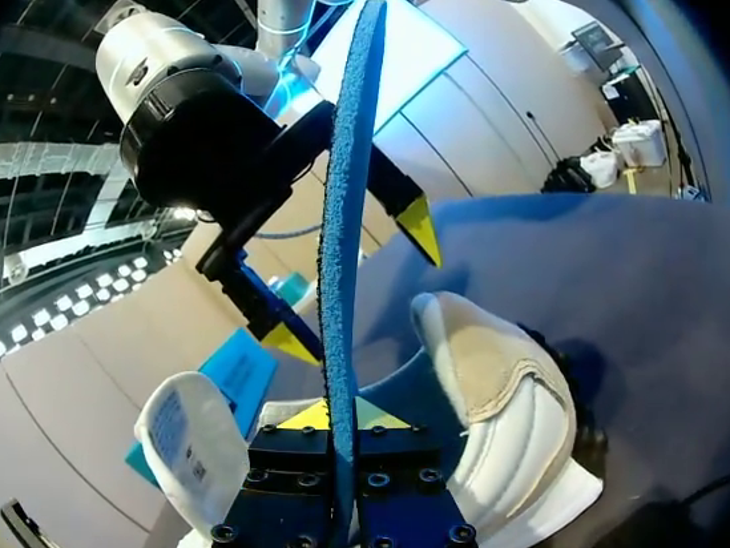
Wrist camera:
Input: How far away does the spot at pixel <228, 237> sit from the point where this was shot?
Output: 6.3 in
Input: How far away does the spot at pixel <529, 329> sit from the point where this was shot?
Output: 7.7 in
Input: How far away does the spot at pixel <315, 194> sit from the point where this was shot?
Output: 83.4 in
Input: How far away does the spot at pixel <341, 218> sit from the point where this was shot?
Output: 2.5 in
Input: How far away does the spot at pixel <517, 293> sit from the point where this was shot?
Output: 9.7 in
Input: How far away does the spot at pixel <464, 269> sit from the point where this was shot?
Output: 14.7 in
